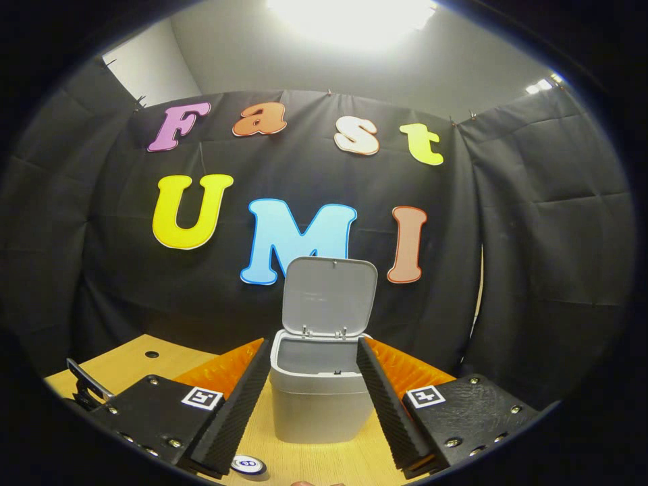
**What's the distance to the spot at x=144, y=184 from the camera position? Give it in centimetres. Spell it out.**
fifty-nine centimetres

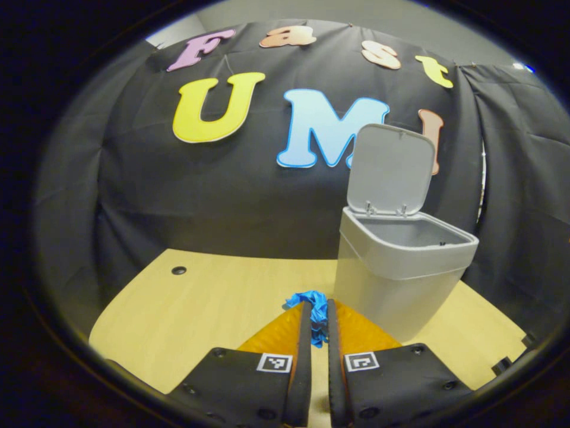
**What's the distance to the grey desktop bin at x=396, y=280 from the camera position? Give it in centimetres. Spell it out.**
twenty-one centimetres

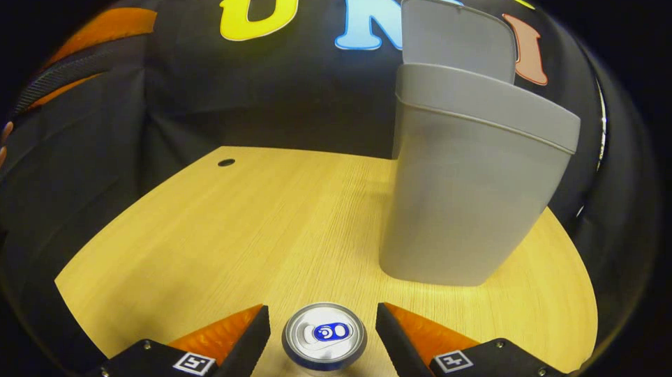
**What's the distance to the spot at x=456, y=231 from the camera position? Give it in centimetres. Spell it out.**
twenty centimetres

